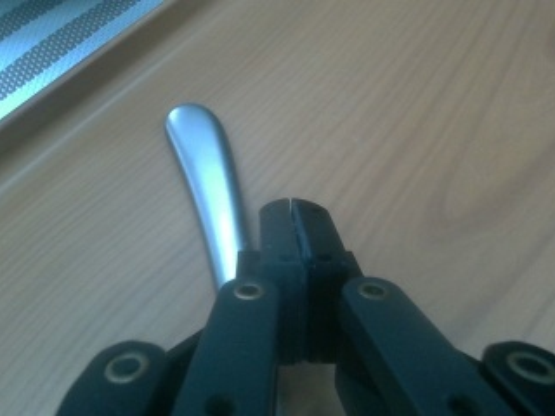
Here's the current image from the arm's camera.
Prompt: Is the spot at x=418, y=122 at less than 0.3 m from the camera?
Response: Yes

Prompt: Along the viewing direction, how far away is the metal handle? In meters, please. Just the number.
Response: 0.116

